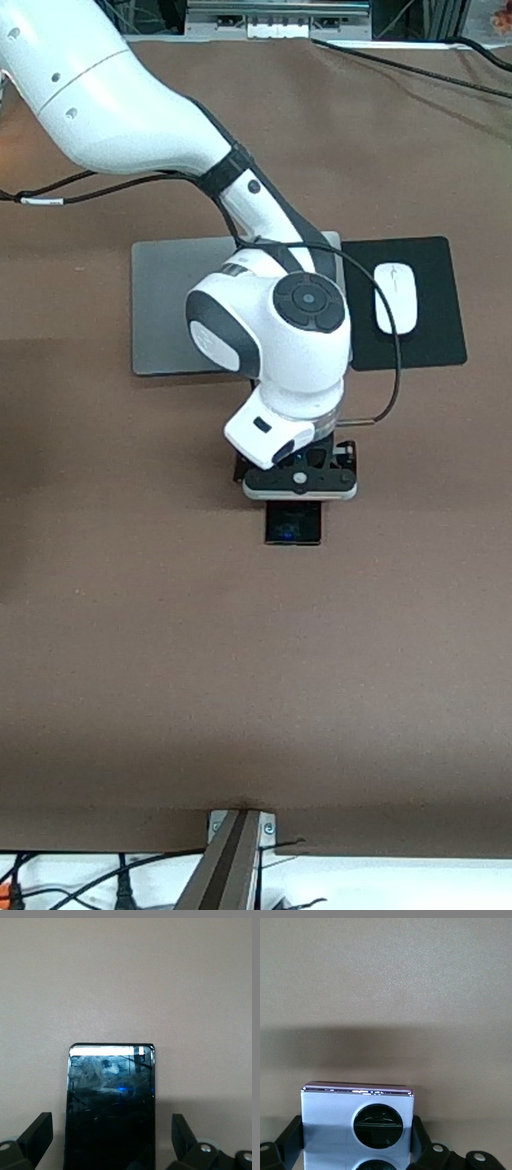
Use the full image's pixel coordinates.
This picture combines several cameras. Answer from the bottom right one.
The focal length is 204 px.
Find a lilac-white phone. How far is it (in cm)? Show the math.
Location: (357, 1122)
Edges: (303, 1126), (411, 1126)
Size in the image = 411 − 303 = 108 px
Actual size ≈ 6.9 cm
Distance from the camera = focal length × actual size / size in the image = 204 × 6.9 / 108 = 13.0 cm
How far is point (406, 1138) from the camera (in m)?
0.13
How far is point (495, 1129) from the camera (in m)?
0.14
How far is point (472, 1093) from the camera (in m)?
0.14
